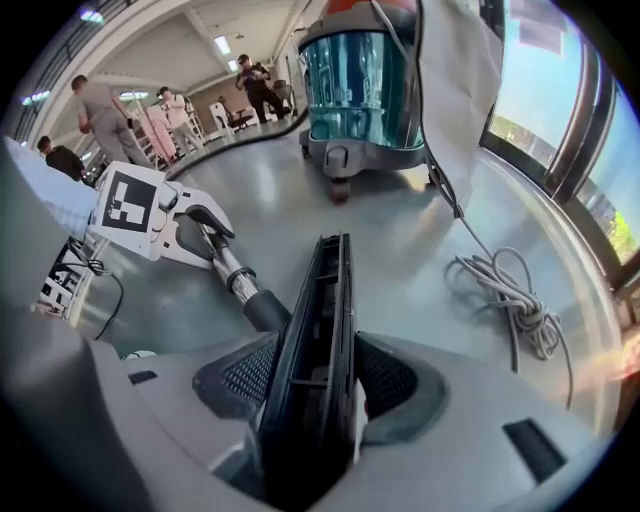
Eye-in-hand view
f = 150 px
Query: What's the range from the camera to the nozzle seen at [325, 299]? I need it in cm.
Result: 12.4 cm
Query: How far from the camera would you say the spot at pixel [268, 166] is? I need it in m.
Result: 0.490 m
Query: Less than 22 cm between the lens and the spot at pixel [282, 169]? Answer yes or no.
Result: no
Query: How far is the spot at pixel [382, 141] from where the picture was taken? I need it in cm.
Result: 25.1 cm
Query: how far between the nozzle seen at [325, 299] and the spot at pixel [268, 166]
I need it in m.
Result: 0.554 m
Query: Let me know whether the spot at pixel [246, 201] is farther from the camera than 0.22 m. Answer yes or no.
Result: yes
